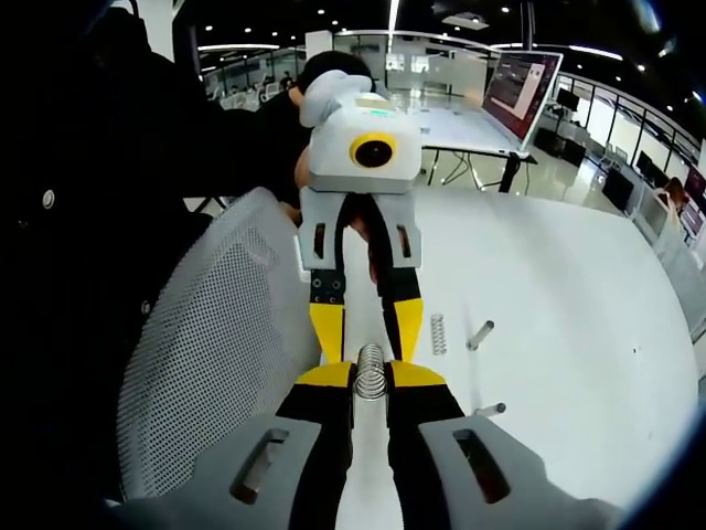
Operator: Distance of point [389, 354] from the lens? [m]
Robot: I'd say 0.268 m.
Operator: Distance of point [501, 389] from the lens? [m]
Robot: I'd say 0.218 m.
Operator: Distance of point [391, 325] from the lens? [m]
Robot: I'd say 0.154 m.
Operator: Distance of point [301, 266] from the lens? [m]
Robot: I'd say 0.150 m.
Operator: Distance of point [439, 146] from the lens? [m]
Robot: I'd say 0.395 m.
